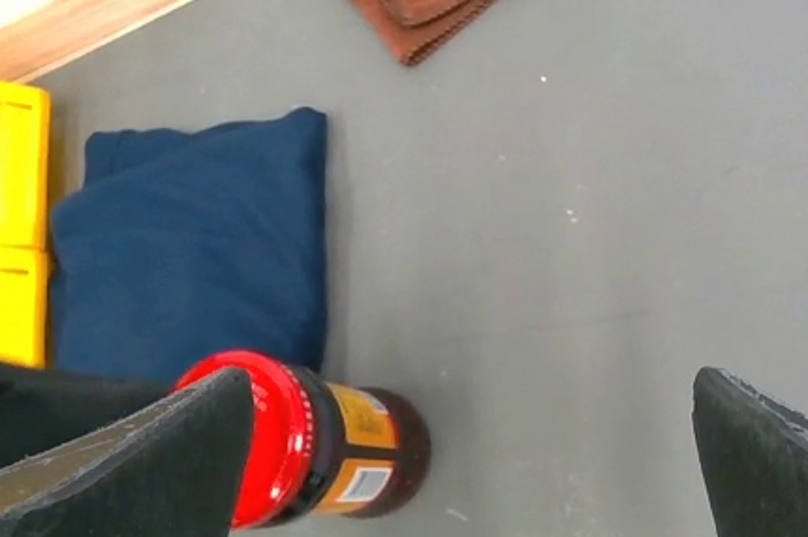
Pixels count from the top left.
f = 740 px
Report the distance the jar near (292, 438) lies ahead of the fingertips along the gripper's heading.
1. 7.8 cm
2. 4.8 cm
2. 4.8 cm
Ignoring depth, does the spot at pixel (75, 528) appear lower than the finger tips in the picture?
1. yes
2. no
1. yes
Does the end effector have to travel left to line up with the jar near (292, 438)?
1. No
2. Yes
2. Yes
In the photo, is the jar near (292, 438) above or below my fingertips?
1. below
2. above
1. below
